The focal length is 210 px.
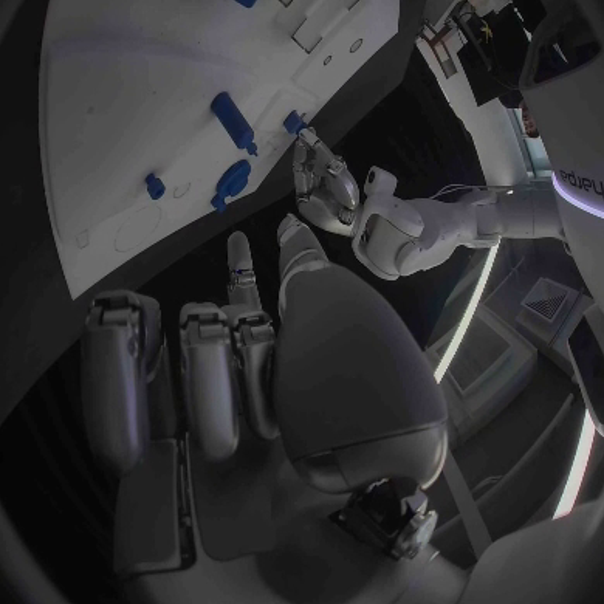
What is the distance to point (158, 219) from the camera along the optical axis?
0.205 meters

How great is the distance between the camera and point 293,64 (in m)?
0.157

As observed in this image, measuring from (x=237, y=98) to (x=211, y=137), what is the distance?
3.9 cm

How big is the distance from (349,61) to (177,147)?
0.249m

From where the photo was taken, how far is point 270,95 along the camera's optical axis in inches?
7.06

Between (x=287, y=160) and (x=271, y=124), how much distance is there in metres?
0.225

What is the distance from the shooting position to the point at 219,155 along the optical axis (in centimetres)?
20.2

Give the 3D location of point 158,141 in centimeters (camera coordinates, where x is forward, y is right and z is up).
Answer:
(10.4, -9.8, 8.7)

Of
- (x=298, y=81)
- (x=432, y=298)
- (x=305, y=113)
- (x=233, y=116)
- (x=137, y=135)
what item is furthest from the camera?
(x=432, y=298)

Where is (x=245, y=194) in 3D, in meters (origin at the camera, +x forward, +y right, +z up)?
(0.404, -0.118, 0.181)

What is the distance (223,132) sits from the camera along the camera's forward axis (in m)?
0.167

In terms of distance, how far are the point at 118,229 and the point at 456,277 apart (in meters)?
1.699

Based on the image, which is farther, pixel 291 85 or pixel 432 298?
pixel 432 298

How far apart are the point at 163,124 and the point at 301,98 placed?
20.0cm

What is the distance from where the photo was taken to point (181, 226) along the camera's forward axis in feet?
0.905

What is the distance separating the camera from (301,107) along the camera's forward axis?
0.244 metres

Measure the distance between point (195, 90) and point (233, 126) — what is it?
0.114 feet

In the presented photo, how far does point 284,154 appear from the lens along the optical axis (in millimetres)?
384

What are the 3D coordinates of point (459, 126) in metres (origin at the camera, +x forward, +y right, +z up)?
(1.171, 1.302, 1.113)

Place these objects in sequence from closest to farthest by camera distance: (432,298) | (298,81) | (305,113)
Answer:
(298,81) < (305,113) < (432,298)

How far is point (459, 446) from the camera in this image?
5.353ft

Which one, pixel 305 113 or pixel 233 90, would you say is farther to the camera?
pixel 305 113

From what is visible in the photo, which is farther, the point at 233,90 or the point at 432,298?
the point at 432,298
